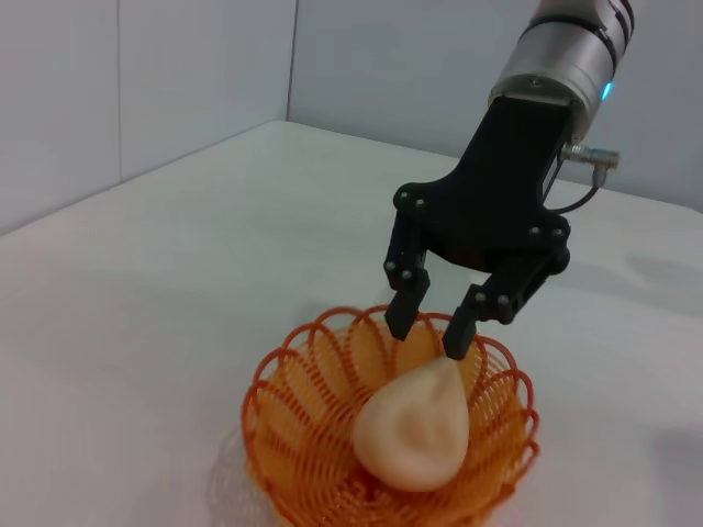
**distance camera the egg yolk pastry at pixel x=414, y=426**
0.322 m

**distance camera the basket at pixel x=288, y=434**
0.354 m

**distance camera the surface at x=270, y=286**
0.532 m

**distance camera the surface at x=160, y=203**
0.644 m

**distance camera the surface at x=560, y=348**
0.514 m

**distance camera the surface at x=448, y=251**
0.329 m

